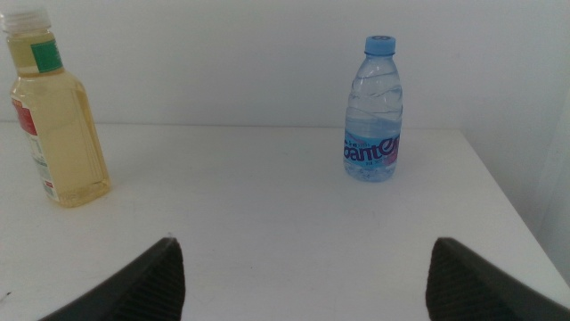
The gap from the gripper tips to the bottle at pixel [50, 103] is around 15 inches.
